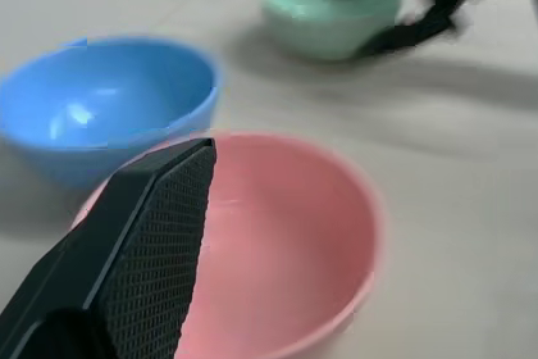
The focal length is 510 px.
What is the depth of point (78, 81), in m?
0.357
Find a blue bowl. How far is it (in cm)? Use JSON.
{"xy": [92, 104], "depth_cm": 35.6}
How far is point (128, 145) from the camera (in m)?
0.269
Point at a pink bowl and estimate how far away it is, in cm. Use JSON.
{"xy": [291, 242], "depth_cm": 27.0}
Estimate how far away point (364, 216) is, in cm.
24.4
